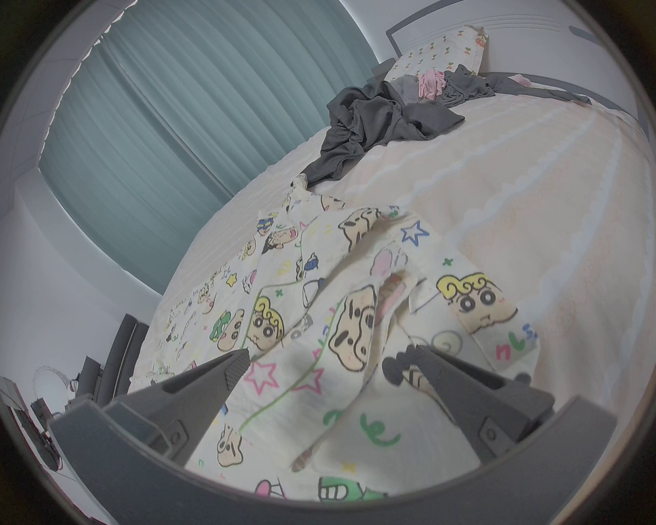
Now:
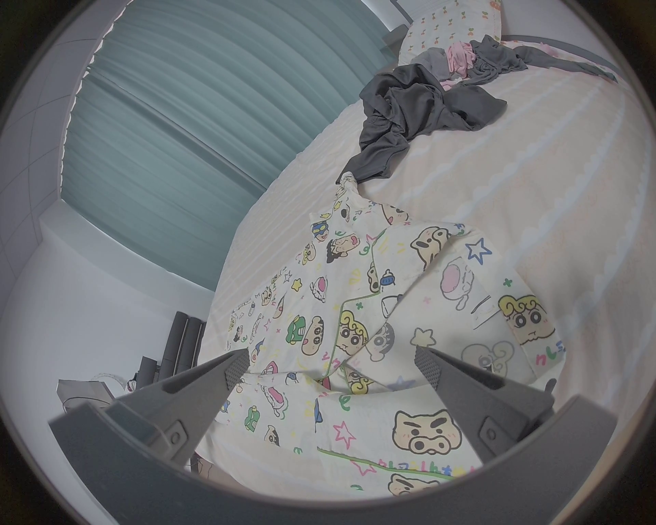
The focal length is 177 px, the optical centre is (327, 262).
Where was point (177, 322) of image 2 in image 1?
[124, 326]
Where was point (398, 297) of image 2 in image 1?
[319, 282]
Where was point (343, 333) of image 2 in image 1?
[256, 322]
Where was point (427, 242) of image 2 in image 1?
[355, 221]
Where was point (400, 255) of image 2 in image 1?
[326, 236]
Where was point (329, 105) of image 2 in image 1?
[308, 123]
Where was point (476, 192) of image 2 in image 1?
[418, 185]
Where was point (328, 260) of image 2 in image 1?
[263, 252]
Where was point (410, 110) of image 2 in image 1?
[369, 120]
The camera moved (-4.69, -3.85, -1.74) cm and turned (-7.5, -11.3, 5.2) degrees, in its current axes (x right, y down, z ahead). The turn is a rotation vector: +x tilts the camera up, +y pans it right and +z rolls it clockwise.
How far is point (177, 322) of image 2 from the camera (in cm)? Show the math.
Same point in image 1: (124, 326)
Lens distortion: too large to triangulate
Estimated depth ≈ 160.7 cm
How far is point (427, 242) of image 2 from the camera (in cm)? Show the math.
Same point in image 1: (355, 221)
Lens distortion: too large to triangulate
Estimated depth ≈ 15.6 cm
